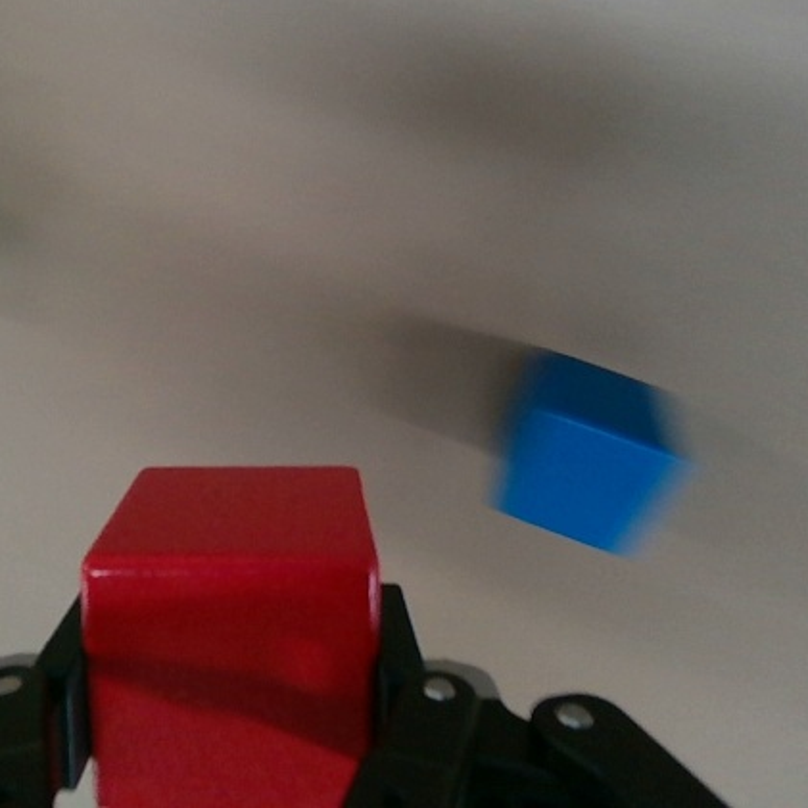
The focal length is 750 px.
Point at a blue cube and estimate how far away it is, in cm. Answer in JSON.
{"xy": [584, 448], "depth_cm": 25.7}
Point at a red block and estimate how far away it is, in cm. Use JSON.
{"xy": [229, 624], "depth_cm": 12.5}
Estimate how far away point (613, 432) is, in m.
0.253
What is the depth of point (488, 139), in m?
0.269
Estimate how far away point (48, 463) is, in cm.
40.6
